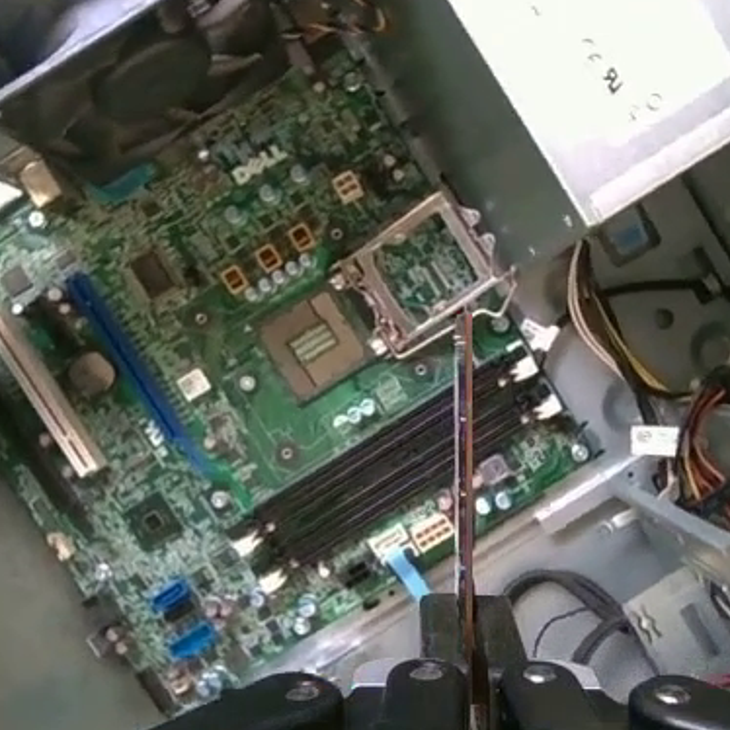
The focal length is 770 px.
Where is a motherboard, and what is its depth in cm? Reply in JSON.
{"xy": [196, 358], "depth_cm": 36.2}
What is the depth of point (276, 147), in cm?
35.6
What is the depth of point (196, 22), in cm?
23.9
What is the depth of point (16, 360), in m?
0.346
